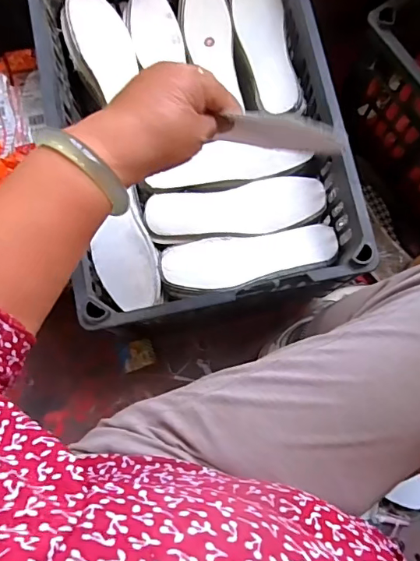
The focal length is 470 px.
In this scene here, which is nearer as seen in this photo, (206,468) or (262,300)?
(206,468)

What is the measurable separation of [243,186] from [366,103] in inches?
11.21

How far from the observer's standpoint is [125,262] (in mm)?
576

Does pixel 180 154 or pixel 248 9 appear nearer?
pixel 180 154

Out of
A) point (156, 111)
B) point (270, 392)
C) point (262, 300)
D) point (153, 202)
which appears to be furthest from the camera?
point (262, 300)

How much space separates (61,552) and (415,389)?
246mm

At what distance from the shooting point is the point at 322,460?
1.093ft

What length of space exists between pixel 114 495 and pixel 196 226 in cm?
44.0

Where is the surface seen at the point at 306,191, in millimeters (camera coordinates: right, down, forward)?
(129, -119, 620)

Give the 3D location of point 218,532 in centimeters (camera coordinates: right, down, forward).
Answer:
(0.4, 10.9, 20.1)

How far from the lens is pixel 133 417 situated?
39.6cm

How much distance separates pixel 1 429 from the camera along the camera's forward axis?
0.808ft

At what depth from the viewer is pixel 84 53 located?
0.644 m

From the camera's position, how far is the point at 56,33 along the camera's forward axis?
2.144 ft

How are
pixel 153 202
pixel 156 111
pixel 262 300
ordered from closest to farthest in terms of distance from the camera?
pixel 156 111
pixel 153 202
pixel 262 300

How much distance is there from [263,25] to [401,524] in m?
0.780

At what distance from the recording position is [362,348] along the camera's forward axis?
0.343 metres

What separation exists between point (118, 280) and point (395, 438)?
14.30 inches

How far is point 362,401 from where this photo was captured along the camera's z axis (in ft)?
1.070

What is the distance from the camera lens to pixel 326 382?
33.9cm

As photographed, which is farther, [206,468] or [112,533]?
[206,468]

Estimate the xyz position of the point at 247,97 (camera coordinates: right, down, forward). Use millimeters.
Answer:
(53, -257, 655)

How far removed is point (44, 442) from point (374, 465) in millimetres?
233
